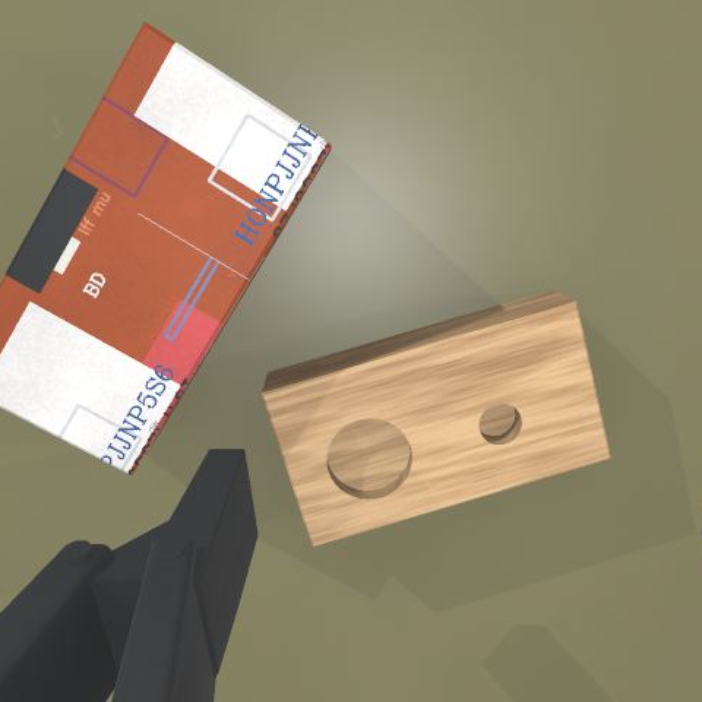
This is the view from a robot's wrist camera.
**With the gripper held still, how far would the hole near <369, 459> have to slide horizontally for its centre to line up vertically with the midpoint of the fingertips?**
2.1 centimetres

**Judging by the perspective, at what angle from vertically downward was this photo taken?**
13 deg

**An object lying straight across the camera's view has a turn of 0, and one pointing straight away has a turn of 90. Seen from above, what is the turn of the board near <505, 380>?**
16 deg

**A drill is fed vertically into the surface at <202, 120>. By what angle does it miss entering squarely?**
0 deg

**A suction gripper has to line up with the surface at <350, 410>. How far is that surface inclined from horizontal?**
0 deg

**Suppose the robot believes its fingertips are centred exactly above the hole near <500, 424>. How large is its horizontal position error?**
1.2 centimetres

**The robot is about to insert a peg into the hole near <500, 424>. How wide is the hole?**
1.0 centimetres

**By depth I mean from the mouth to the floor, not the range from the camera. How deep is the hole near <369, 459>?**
0.5 centimetres

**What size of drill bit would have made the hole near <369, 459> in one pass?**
2.0 centimetres

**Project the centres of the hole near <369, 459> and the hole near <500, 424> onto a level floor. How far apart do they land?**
3.2 centimetres

